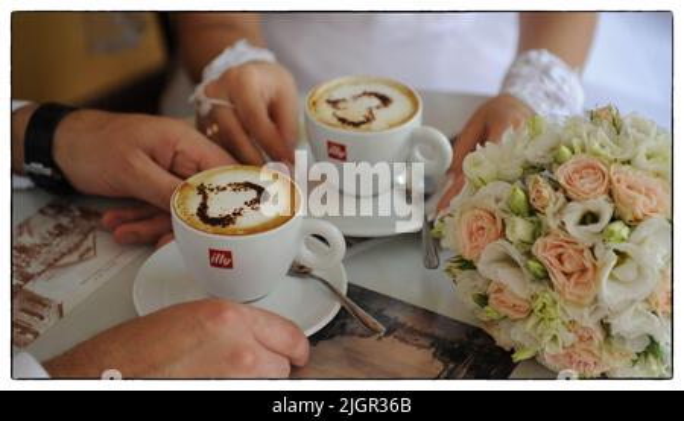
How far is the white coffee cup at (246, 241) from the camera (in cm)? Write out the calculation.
Opposite edges: (173, 234), (343, 235)
Real span ≈ 12.6 cm
Span in pixels = sqrt((343 - 173)^2 + (235 - 234)^2) = 170 px
Focal length ≈ 750 px
Depth = focal length * real span / span in pixels = 750 * 12.6 / 170 = 55.6 cm
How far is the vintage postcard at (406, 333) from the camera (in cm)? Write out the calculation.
Opposite edges: (292, 372), (510, 374)
Real span ≈ 15.8 cm
Span in pixels = sqrt((510 - 292)^2 + (374 - 372)^2) = 218 px
Depth = focal length * real span / span in pixels = 750 * 15.8 / 218 = 54.4 cm
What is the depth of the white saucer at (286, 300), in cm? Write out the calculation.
Opposite edges: (134, 278), (340, 303)
Real span ≈ 16.0 cm
Span in pixels = sqrt((340 - 134)^2 + (303 - 278)^2) = 208 px
Depth = focal length * real span / span in pixels = 750 * 16.0 / 208 = 57.7 cm
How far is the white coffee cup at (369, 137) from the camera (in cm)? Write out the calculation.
Opposite edges: (303, 110), (452, 148)
Real span ≈ 14.1 cm
Span in pixels = sqrt((452 - 303)^2 + (148 - 110)^2) = 154 px
Depth = focal length * real span / span in pixels = 750 * 14.1 / 154 = 68.7 cm
